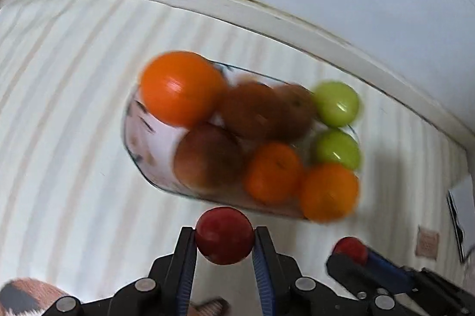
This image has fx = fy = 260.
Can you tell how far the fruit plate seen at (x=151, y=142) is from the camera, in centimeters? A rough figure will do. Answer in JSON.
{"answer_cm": 26}

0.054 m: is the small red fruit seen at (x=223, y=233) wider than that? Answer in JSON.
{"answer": false}

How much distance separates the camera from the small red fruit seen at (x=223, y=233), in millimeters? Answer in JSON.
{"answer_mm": 106}

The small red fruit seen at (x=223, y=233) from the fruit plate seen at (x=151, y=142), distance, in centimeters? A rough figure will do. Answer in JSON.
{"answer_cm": 18}

